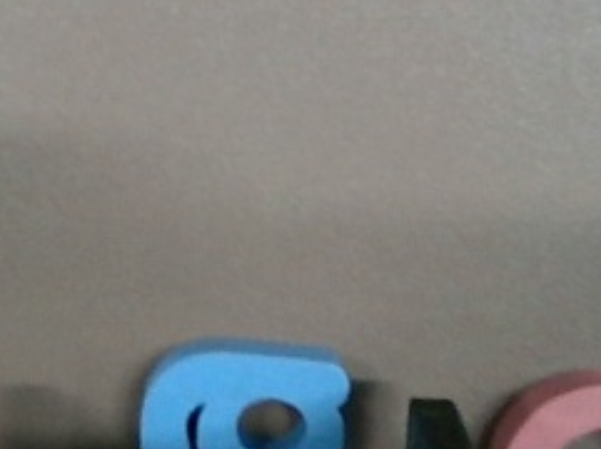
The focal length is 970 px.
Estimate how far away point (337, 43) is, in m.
0.16
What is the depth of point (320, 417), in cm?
15.4
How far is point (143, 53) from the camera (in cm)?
15.8
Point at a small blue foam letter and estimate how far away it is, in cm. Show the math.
Pixel: (203, 385)
Opposite edges: (142, 404), (343, 428)
Size in the image = √((343 − 142)² + (428 − 404)²) = 202 px
True size ≈ 3.2 cm
Depth = focal length × true size ÷ size in the image = 970 × 3.2 ÷ 202 = 15.4 cm
